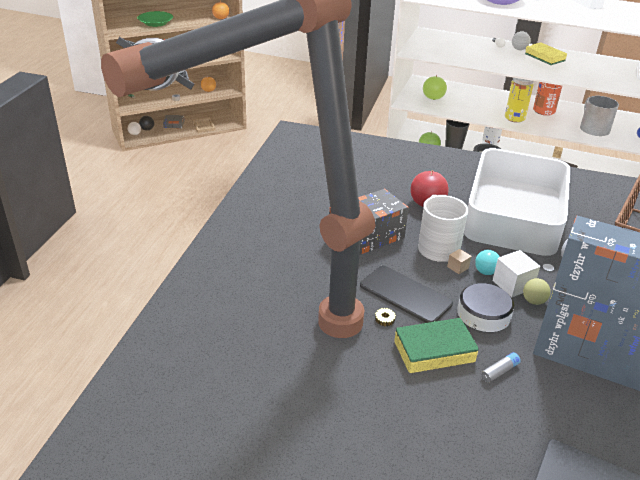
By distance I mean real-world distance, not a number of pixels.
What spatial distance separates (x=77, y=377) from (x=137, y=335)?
39.49 inches

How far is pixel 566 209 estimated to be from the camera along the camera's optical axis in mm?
1245

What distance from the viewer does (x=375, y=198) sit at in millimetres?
1251

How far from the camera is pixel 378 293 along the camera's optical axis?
3.722ft

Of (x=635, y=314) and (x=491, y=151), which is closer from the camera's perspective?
(x=635, y=314)

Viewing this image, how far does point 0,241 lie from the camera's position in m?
2.176

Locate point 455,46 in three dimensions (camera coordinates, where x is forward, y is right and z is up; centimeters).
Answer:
(219.2, 42.9, 61.3)

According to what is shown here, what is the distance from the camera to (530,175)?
1.422 meters

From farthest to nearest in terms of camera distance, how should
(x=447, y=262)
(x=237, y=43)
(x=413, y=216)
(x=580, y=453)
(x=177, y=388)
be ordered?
1. (x=413, y=216)
2. (x=447, y=262)
3. (x=177, y=388)
4. (x=580, y=453)
5. (x=237, y=43)

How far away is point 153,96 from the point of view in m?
2.989

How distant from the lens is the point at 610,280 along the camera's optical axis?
921mm

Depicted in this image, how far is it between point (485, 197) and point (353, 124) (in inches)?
72.31

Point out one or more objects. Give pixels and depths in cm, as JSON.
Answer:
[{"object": "block", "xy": [515, 272], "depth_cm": 112.5}, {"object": "ball", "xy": [536, 291], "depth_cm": 111.1}]

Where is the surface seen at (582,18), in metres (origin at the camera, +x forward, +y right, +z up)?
(1.931, 0.733, 0.618)

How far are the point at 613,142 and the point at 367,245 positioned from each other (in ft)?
3.928

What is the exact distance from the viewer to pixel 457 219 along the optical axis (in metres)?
1.170

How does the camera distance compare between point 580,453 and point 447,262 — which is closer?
point 580,453

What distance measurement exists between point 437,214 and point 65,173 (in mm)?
1657
